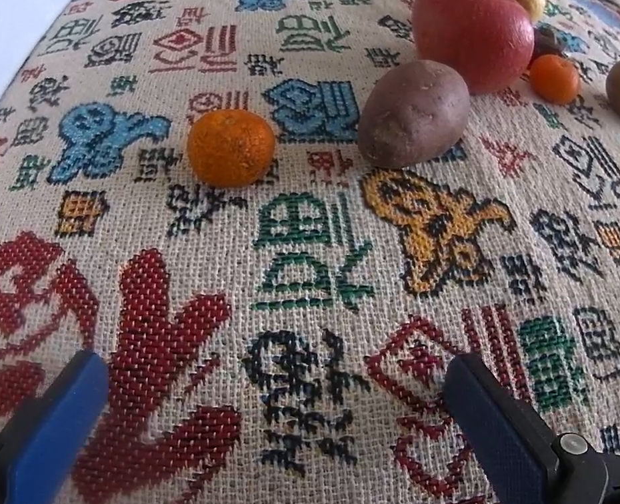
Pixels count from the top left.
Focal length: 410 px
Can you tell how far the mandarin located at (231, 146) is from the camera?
Approx. 0.136 metres
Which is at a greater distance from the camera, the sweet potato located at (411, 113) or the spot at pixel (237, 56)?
The spot at pixel (237, 56)
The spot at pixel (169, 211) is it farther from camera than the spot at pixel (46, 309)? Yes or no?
Yes
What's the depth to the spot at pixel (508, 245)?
Approx. 0.143 metres
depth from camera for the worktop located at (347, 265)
Approx. 0.136 metres
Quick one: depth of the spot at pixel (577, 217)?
Approx. 0.155 metres
